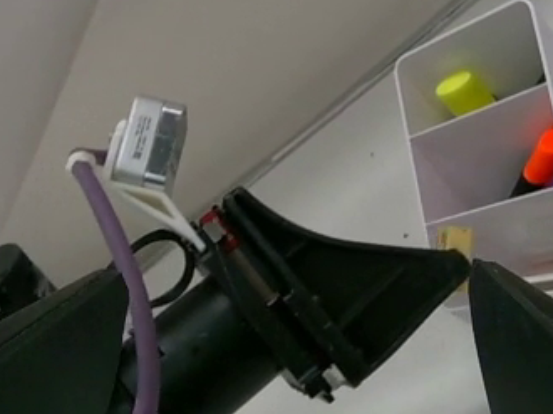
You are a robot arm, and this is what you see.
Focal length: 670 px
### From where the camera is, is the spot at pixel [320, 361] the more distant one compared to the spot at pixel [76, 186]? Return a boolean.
False

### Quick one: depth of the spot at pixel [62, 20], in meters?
0.646

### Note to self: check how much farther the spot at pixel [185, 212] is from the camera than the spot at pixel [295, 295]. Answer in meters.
0.594

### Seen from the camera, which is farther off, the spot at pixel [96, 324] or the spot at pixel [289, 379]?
spot at pixel [289, 379]

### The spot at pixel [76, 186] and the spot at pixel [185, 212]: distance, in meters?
0.138

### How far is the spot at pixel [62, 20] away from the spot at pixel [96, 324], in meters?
0.578

